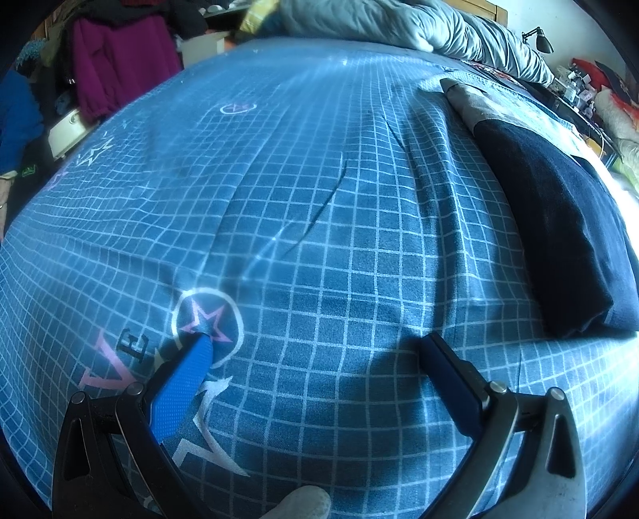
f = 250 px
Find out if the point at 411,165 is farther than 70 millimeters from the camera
yes
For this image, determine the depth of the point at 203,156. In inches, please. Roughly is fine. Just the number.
7
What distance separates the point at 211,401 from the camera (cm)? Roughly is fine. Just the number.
10
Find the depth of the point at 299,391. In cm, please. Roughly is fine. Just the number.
10
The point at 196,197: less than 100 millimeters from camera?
no
